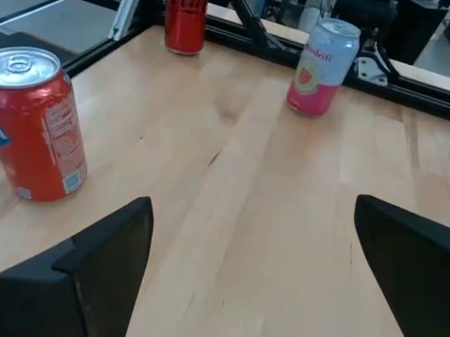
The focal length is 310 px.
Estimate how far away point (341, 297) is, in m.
0.267
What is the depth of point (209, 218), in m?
0.302
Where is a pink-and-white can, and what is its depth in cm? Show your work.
Location: (319, 67)
Edge pixels: (305, 113), (342, 21)
Size in the image = sqrt((342 - 305)**2 + (113 - 21)**2) = 99 px
True size ~ 12.7 cm
Distance from the camera = focal length * true size / size in the image = 310 * 12.7 / 99 = 39.8 cm
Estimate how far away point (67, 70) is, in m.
0.421
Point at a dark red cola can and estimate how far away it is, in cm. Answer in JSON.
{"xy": [185, 18], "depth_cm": 47.7}
